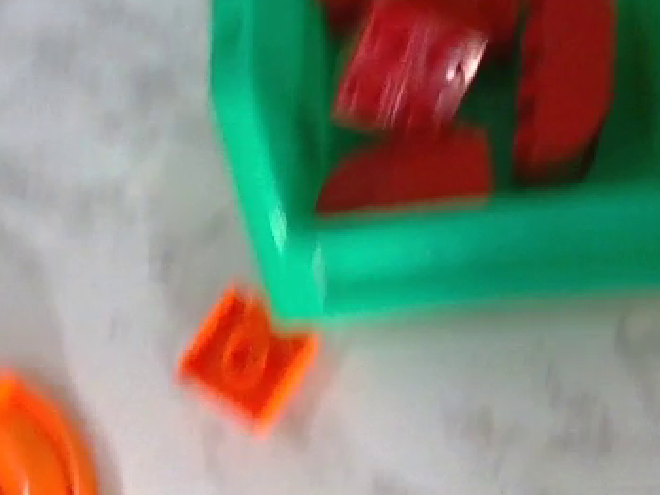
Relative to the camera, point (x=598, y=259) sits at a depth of 18.3 centimeters.
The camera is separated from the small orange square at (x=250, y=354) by 21.6 centimeters.
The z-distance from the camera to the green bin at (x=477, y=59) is 19.7 centimeters.
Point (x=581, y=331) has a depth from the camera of 21.3 centimeters.
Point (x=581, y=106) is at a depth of 19.8 centimeters.
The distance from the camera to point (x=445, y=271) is 18.9 centimeters.
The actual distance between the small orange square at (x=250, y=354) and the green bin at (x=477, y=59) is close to 10.3 centimeters.
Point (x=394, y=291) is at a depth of 19.3 centimeters.
